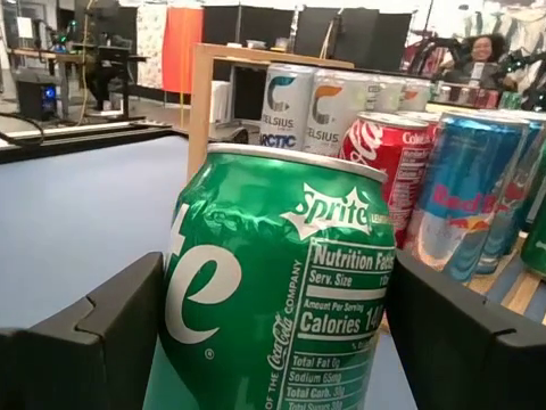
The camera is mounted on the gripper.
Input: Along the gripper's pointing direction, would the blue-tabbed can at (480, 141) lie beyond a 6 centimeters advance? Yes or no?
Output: yes
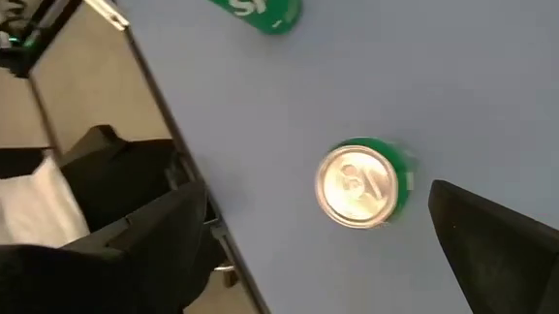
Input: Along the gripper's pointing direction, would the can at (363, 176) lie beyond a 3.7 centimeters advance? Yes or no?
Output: yes
